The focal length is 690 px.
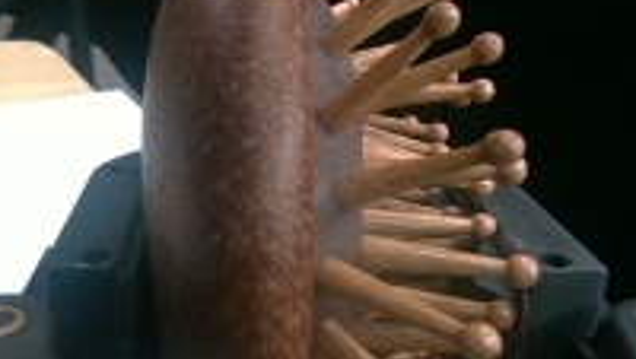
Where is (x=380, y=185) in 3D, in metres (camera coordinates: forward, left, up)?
(0.088, -0.007, -0.001)

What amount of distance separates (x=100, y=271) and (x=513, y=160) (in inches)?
2.00

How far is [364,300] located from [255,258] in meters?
0.016

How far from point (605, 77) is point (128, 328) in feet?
3.525

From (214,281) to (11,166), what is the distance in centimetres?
41.3

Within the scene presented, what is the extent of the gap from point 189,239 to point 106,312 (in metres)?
0.014

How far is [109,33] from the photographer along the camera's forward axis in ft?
4.872

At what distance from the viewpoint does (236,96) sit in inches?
2.87

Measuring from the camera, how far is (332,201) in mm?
86

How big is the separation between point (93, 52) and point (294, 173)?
157.7 centimetres

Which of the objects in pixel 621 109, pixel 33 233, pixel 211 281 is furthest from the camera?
pixel 621 109

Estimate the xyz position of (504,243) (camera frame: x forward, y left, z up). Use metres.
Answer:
(0.089, -0.023, -0.008)

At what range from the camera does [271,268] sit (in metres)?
0.070

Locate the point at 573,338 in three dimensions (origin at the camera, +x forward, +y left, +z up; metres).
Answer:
(0.085, -0.030, -0.019)

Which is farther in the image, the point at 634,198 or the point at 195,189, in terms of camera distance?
the point at 634,198

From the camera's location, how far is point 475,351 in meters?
0.078

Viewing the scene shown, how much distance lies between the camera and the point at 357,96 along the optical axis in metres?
0.090

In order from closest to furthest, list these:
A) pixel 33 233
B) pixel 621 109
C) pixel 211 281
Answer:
pixel 211 281 → pixel 33 233 → pixel 621 109

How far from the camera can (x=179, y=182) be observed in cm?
7.4

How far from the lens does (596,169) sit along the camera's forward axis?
107.9 centimetres

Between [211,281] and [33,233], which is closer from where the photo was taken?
[211,281]

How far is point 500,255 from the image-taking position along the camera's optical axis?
8.8 cm

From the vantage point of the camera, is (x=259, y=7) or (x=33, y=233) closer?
(x=259, y=7)
